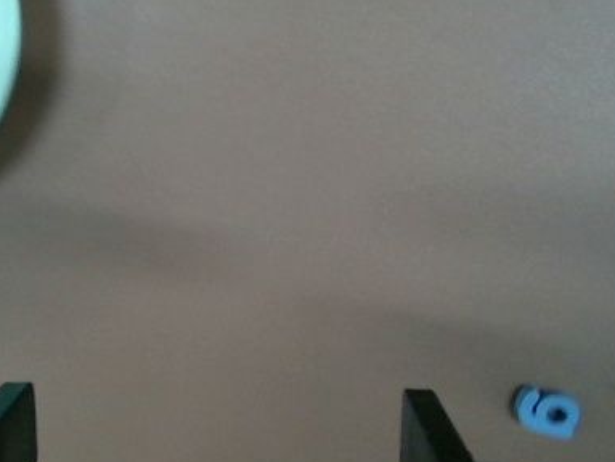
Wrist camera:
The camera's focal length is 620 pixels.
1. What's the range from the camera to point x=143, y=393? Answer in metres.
Depth: 0.374 meters.
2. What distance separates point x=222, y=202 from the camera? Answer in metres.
The camera is 0.344 meters from point x=222, y=202.
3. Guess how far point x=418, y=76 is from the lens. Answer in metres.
The camera is 0.326 meters from point x=418, y=76.
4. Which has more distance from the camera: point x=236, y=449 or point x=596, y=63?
I think point x=236, y=449.
